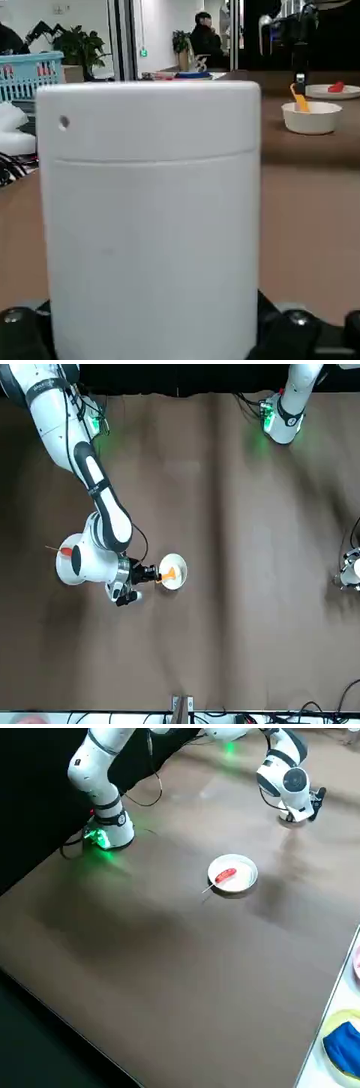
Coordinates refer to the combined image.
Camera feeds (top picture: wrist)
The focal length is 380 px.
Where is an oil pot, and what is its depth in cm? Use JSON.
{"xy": [148, 205], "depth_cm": 8.3}
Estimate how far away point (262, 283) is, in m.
0.13
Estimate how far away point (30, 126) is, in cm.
72.0
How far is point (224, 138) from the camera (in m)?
0.09
